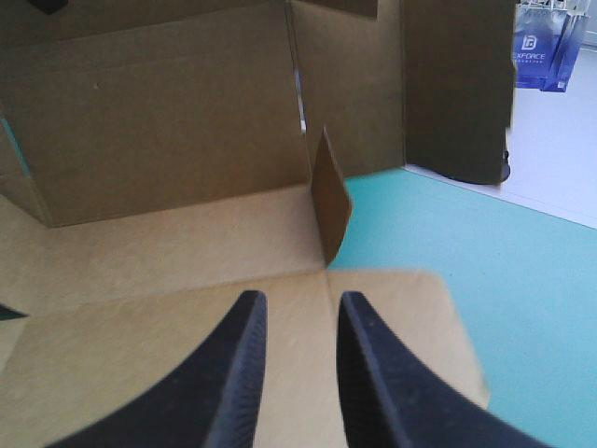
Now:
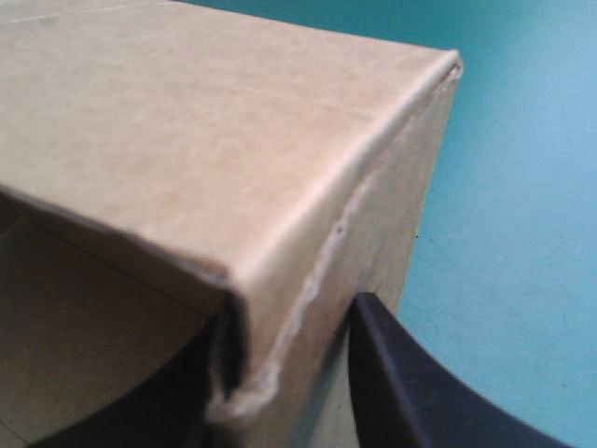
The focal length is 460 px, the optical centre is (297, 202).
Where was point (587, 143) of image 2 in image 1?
[384, 251]
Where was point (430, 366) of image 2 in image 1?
on the gripper
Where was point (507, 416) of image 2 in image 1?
on the gripper
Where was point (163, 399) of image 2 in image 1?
on the gripper
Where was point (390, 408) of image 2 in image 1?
on the gripper
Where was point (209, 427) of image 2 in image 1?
on the gripper
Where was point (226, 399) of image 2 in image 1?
on the gripper
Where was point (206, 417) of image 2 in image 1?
on the gripper
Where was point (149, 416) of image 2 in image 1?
on the gripper
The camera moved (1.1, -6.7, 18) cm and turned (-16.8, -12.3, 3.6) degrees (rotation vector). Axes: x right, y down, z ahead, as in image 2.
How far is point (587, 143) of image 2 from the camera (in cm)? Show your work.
Same point in image 1: (384, 251)
Lens distortion: small
With the camera's turn undone = (384, 251) rotated by (16.8, 12.3, -3.6) degrees = (494, 104)
Parallax in x = 494 - 587 = -93 px
Pixels from centre = 494 - 297 = 197 px
Depth = (focal length * move right - pixels from centre * move ahead) / parallax = (460 * 1.1 - 197 * 18) / (-93) = (506 - 3546) / (-93) = -3040 / (-93) = 32.7 cm
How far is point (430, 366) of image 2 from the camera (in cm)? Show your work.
Same point in image 1: it moves with the camera, so can't triangulate
Depth by eye ~ 8.4 cm
